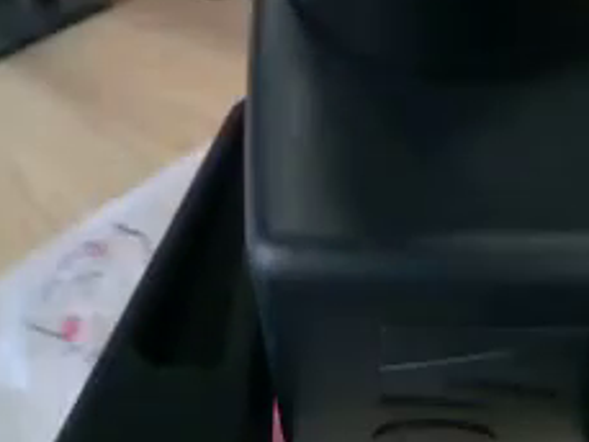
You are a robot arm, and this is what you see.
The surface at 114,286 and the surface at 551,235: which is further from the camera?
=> surface at 114,286
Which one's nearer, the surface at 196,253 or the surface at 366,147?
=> surface at 366,147
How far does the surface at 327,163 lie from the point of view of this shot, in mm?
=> 68
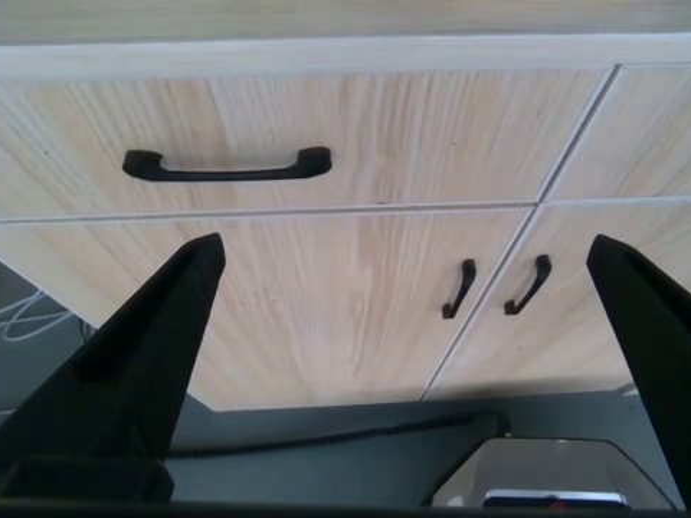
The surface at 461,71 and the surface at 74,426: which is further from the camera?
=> surface at 461,71
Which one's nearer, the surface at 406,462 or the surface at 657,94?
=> surface at 657,94
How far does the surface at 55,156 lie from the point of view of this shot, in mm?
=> 307
